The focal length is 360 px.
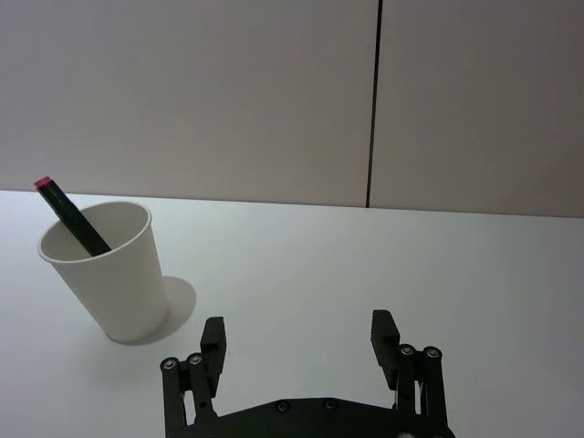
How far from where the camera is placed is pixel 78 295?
0.30m

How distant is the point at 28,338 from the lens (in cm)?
35.3

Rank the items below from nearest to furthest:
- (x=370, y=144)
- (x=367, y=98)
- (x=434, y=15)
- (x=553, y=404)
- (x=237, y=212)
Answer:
(x=553, y=404) < (x=434, y=15) < (x=367, y=98) < (x=370, y=144) < (x=237, y=212)

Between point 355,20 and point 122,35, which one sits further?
point 122,35

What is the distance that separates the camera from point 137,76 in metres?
0.45

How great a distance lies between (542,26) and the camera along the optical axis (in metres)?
0.34

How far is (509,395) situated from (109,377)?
0.33 m

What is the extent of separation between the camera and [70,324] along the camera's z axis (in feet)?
1.19

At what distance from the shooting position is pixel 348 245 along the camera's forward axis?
441 mm

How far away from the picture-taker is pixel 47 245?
0.965ft

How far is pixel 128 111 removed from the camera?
1.571 ft

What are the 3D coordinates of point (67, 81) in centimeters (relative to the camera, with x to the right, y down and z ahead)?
(-29.3, -18.1, 46.7)

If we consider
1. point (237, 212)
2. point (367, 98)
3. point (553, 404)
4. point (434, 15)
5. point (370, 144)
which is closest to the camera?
point (553, 404)

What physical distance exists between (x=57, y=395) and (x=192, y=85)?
35.4 cm

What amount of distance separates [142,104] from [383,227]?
1.159 feet

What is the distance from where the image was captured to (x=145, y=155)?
1.693 feet

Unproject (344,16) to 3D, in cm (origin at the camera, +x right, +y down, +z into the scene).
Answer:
(5.6, -21.0, 37.0)

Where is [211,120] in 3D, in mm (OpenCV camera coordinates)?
(-103, -128, 467)

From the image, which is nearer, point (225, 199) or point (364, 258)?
point (364, 258)

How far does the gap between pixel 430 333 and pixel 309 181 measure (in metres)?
0.25

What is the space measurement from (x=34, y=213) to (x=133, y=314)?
1.145ft

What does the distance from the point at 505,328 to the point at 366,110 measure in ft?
0.89

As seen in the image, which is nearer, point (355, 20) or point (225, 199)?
point (355, 20)
